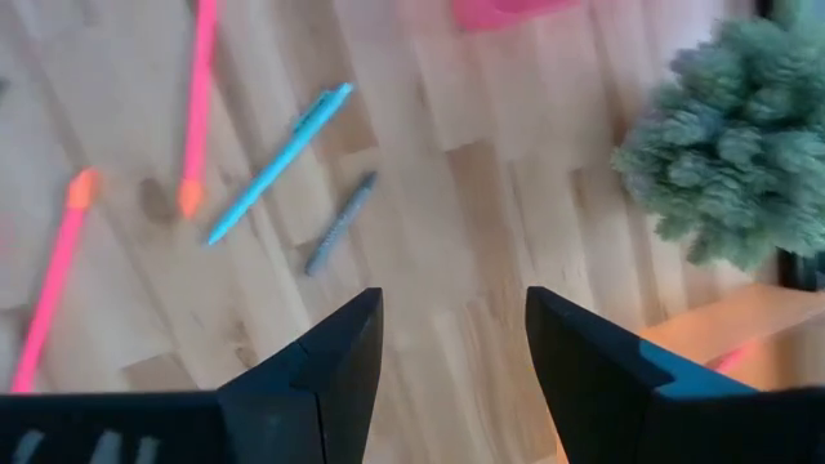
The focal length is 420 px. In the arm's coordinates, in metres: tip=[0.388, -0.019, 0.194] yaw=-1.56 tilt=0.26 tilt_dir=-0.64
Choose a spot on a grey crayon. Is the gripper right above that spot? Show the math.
Grey crayon: pixel (362, 193)
Where the gripper would land: (392, 214)
Error right in the image ≈ -0.021 m
Error up in the image ≈ 0.016 m
Image right, in the arm's axes = (cos(yaw), sin(yaw)) = (cos(-1.56), sin(-1.56)) = (0.011, -1.000)
Image up, in the arm's axes = (-sin(yaw), cos(yaw)) = (1.000, 0.011)
Move = error right · image right + error up · image up = -0.021 · (0.011, -1.000) + 0.016 · (1.000, 0.011) = (0.016, 0.021) m
Target = tip + move = (0.388, -0.019) + (0.016, 0.021) = (0.404, 0.002) m
Distance to move = √(0.016² + 0.021²) = 0.026 m
Lined up (within 0.02 m)? 0.026 ≥ 0.02, so no
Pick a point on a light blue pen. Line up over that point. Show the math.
Light blue pen: pixel (333, 98)
Where the gripper would land: (392, 214)
Error right in the image ≈ -0.040 m
Error up in the image ≈ 0.080 m
Image right, in the arm's axes = (cos(yaw), sin(yaw)) = (cos(-1.56), sin(-1.56)) = (0.011, -1.000)
Image up, in the arm's axes = (-sin(yaw), cos(yaw)) = (1.000, 0.011)
Move = error right · image right + error up · image up = -0.040 · (0.011, -1.000) + 0.080 · (1.000, 0.011) = (0.080, 0.041) m
Target = tip + move = (0.388, -0.019) + (0.080, 0.041) = (0.468, 0.022) m
Distance to move = √(0.080² + 0.041²) = 0.090 m
Lined up to begin with (within 0.02 m)? 0.090 ≥ 0.02, so no
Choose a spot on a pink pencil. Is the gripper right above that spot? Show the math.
Pink pencil: pixel (81, 187)
Where the gripper would land: (392, 214)
Error right in the image ≈ -0.197 m
Error up in the image ≈ 0.022 m
Image right, in the arm's axes = (cos(yaw), sin(yaw)) = (cos(-1.56), sin(-1.56)) = (0.011, -1.000)
Image up, in the arm's axes = (-sin(yaw), cos(yaw)) = (1.000, 0.011)
Move = error right · image right + error up · image up = -0.197 · (0.011, -1.000) + 0.022 · (1.000, 0.011) = (0.020, 0.197) m
Target = tip + move = (0.388, -0.019) + (0.020, 0.197) = (0.408, 0.178) m
Distance to move = √(0.020² + 0.197²) = 0.198 m
Lined up (within 0.02 m)? 0.198 ≥ 0.02, so no
